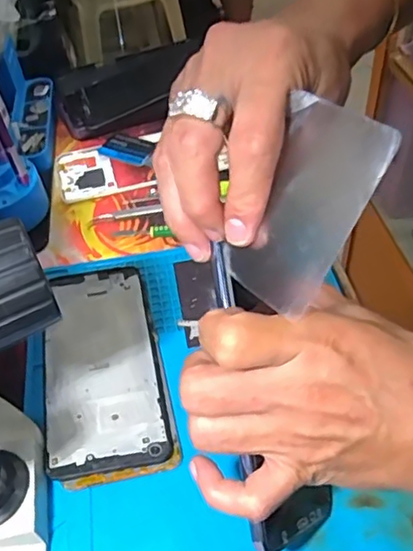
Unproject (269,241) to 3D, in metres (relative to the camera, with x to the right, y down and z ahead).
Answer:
(0.028, -0.015, 0.259)

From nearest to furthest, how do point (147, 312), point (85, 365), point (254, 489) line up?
1. point (254, 489)
2. point (85, 365)
3. point (147, 312)

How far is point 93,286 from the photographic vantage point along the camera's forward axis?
426mm

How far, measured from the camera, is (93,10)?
1.679 meters

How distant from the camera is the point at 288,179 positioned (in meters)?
0.248

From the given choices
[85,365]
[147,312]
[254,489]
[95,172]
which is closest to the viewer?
[254,489]

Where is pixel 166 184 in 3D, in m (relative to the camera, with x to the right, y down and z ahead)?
(-0.018, -0.041, 0.259)

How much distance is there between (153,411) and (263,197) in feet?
0.552

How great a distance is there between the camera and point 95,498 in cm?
32.3

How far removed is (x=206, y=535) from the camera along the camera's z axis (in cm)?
30.8

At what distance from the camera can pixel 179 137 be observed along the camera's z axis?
0.777 ft

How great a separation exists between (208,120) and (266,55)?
36mm

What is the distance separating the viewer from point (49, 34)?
0.617 metres

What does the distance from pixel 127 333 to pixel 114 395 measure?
0.051 metres

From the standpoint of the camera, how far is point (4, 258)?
22.3 centimetres

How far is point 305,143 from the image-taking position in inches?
9.64

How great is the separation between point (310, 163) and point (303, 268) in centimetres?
4.4

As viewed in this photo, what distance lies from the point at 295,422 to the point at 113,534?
0.457ft

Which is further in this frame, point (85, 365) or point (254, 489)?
point (85, 365)

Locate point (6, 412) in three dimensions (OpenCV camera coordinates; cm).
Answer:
(-12.7, 8.7, 35.5)

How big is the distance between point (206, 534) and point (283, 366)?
12.9 centimetres

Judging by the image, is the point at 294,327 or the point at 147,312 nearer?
the point at 294,327

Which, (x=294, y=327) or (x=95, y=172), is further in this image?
(x=95, y=172)
